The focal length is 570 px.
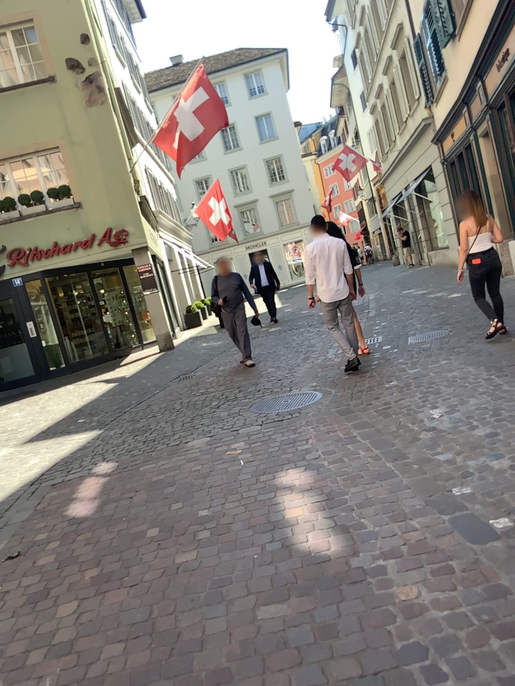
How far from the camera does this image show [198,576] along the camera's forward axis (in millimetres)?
2643

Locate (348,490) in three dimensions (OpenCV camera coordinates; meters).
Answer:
(0.51, 0.85, 3.23)

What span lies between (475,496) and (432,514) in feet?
0.86

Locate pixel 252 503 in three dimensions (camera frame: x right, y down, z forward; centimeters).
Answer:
(-4, 95, 334)

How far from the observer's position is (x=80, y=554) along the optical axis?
3.20m

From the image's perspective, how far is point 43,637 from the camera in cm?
245

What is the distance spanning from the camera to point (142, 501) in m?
3.81

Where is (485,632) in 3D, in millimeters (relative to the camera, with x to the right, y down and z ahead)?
(755, 970, 1895)

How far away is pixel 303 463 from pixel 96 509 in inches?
56.7

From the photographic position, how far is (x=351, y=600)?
2.20 m

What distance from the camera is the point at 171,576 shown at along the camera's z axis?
270 centimetres

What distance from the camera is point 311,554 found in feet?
8.57

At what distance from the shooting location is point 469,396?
4.40m

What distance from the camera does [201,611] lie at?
7.72ft

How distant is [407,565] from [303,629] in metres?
0.54
